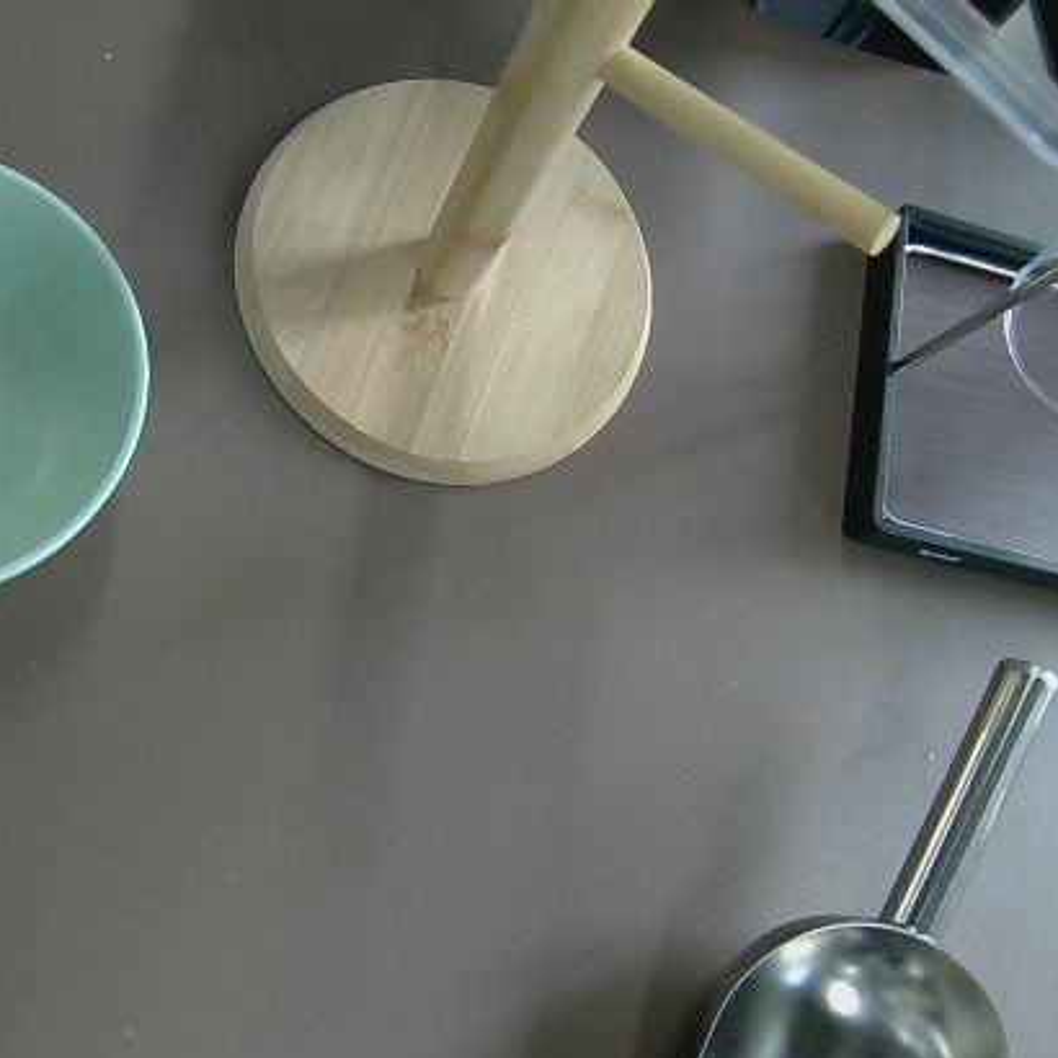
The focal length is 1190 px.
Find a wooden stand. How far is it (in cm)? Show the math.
Location: (445, 282)
Endpoints: (439, 81), (633, 373)
Span in pixels = sqrt((633 - 439)^2 + (373 - 81)^2) = 351 px
Actual span ≈ 12.7 cm
Depth = focal length * actual span / span in pixels = 1190 * 12.7 / 351 = 43.1 cm
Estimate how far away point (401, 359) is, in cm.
40.6
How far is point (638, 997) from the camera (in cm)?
38.9
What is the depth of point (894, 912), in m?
0.372
